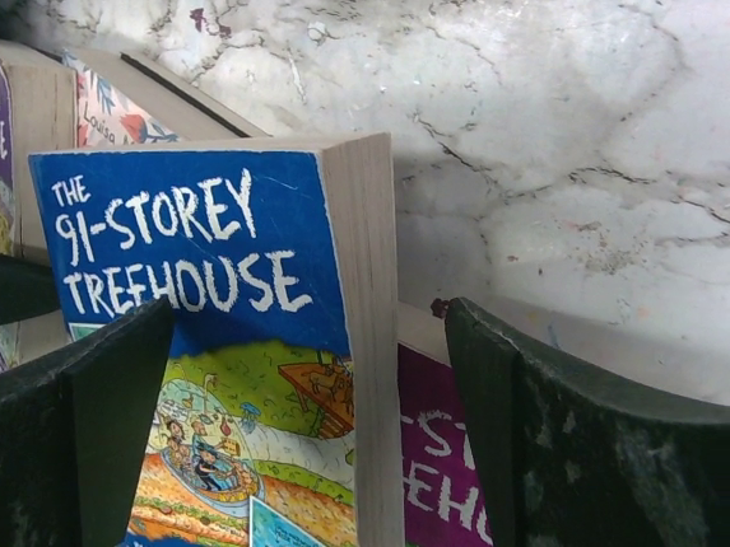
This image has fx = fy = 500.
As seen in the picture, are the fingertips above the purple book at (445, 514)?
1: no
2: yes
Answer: 2
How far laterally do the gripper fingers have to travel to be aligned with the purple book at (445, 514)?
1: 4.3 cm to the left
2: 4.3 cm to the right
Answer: 2
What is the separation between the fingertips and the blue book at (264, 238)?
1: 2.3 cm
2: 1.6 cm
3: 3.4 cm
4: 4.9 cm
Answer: 3
